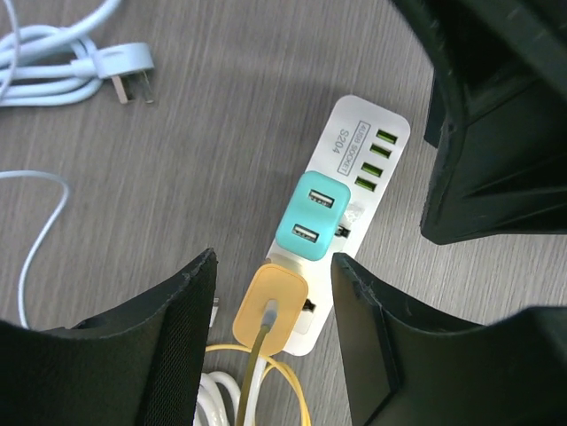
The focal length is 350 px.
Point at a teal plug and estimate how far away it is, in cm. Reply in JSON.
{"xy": [310, 222], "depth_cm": 16.4}
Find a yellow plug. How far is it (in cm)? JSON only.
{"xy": [269, 298], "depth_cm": 16.8}
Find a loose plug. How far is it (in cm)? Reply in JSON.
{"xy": [120, 71], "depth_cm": 21.7}
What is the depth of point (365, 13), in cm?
23.9
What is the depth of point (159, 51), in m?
0.24
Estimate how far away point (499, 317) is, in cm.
23.4
